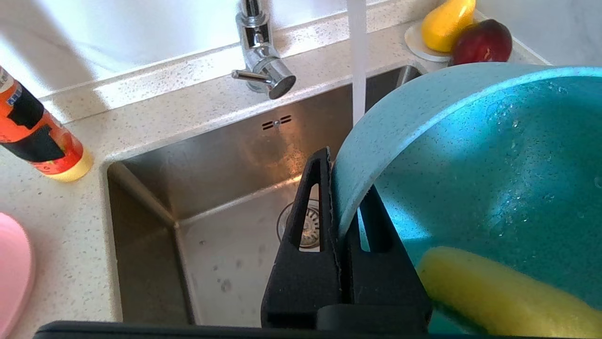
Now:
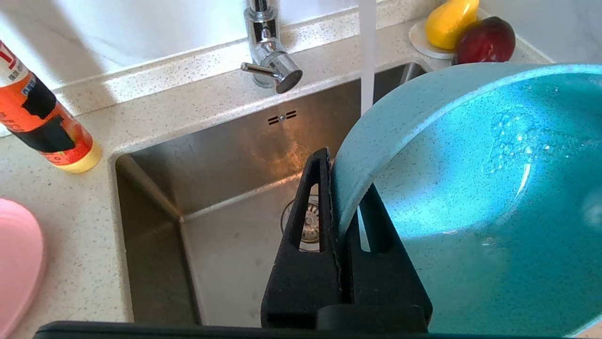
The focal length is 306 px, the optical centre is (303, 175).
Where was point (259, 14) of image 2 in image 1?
[251, 19]
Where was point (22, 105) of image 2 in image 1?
[8, 116]
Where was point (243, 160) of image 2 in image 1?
[238, 165]
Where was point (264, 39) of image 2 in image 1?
[257, 44]
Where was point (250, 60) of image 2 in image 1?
[243, 65]
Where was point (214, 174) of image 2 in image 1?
[208, 180]
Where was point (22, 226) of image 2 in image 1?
[10, 237]
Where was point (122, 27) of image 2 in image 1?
[112, 33]
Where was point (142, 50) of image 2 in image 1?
[133, 55]
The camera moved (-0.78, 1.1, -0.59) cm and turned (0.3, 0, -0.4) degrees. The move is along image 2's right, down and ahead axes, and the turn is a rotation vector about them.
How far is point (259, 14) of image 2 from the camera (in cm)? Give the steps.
Same point in image 1: (251, 19)
Lens distortion: small
With the camera's turn undone = (251, 19) rotated by (-0.3, 0, 0.4) degrees = (252, 21)
Parallax in x = 252 - 259 = -7 px, too small to triangulate
Estimated depth ≈ 38.5 cm
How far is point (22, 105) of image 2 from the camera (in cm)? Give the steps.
Same point in image 1: (8, 116)
Lens distortion: too large to triangulate
Estimated depth ≈ 29.4 cm
